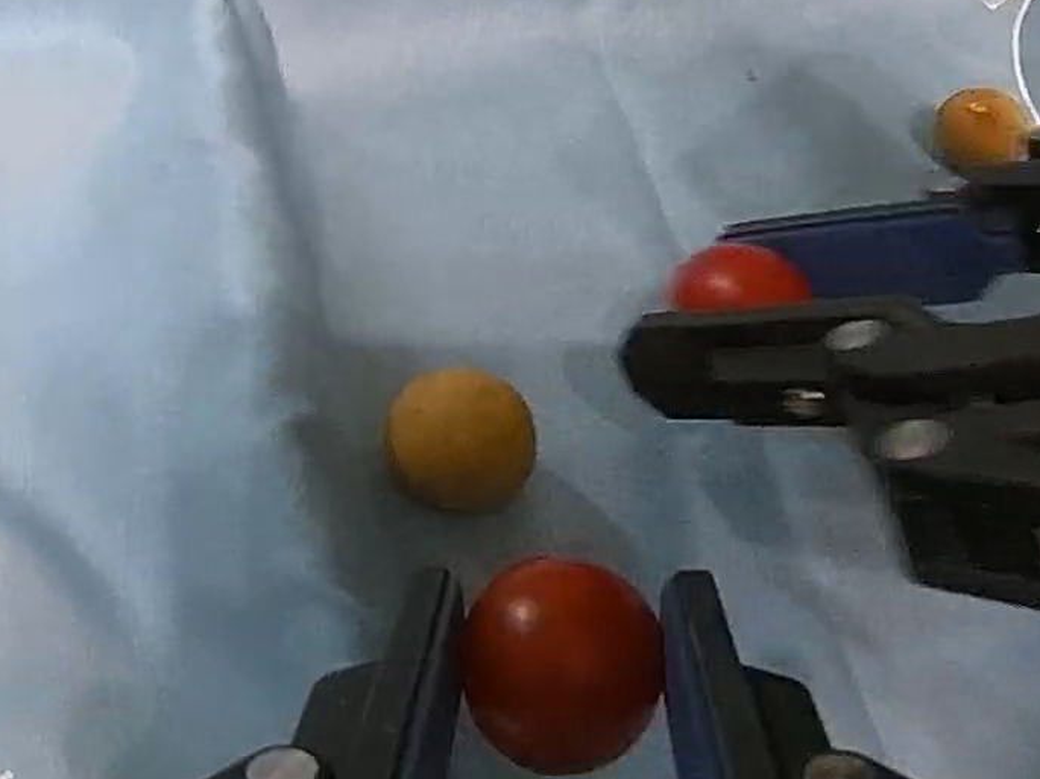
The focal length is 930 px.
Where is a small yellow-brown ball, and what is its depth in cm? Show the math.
Location: (456, 430)
Opposite edges: (384, 440), (536, 440)
Size in the image = 536 − 384 = 152 px
Real size ≈ 2.6 cm
Distance = focal length × real size ÷ size in the image = 930 × 2.6 ÷ 152 = 15.9 cm
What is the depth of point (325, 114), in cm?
21.6
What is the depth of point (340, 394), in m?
0.162
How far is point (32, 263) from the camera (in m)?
0.170
